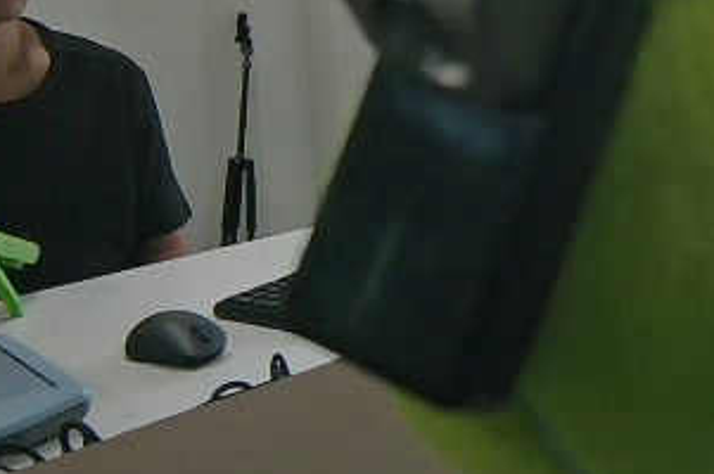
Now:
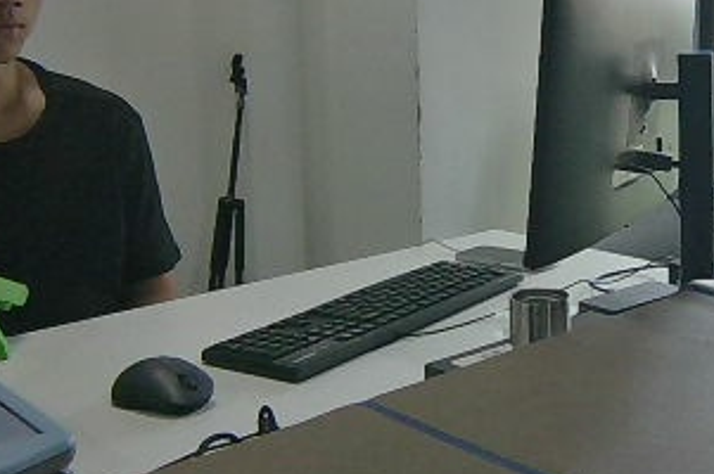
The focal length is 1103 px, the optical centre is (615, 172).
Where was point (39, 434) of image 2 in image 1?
[54, 387]
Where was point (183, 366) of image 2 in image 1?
[195, 319]
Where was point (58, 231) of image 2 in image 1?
[67, 189]
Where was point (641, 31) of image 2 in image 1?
out of view
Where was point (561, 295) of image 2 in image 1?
hidden
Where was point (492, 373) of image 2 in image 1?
hidden
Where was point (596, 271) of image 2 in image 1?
hidden
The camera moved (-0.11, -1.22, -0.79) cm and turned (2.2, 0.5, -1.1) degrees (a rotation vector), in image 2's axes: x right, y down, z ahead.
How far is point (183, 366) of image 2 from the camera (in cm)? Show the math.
Match in image 1: (195, 319)
Lens distortion: small
Without the rotation = (195, 319) rotated by (-2.2, -0.5, 1.1) degrees = (178, 355)
Shift in y = 355 − 366 = -11 px
Pixels from centre = 355 − 172 = 183 px
Depth = (focal length × move down − pixels from centre × move ahead) ÷ shift = (1103 × (-1.22) − 183 × (-0.79)) ÷ (-11) = (-1345.66 − (-144.57)) ÷ (-11) = -1201.09 ÷ (-11) = 109.2 cm
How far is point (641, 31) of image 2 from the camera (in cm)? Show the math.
Match in image 1: out of view, so can't triangulate
Depth by eye ≈ 126.3 cm
